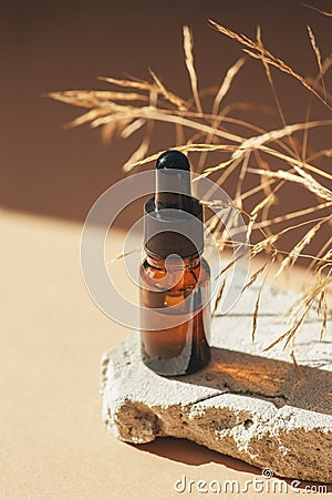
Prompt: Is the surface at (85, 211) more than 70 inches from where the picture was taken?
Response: no

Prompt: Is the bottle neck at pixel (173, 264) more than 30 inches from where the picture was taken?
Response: no

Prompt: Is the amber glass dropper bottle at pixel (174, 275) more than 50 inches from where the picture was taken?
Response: no

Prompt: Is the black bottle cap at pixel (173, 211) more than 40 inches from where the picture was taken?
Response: no

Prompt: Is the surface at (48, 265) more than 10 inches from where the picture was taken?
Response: yes

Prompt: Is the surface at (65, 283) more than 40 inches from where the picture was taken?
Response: no

